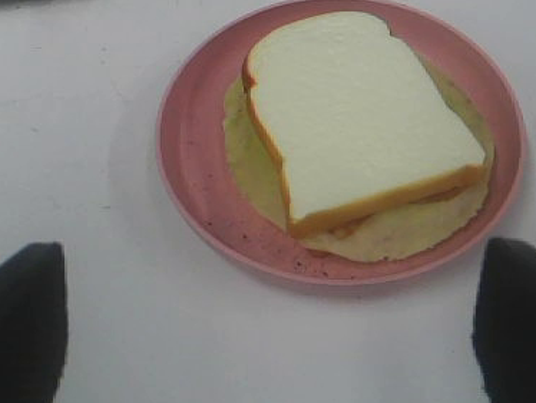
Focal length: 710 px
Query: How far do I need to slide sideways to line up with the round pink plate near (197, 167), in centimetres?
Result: left: 3.8 cm
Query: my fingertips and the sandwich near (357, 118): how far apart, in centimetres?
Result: ~26.7 cm
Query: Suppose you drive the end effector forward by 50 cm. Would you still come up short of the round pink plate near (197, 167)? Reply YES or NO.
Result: NO
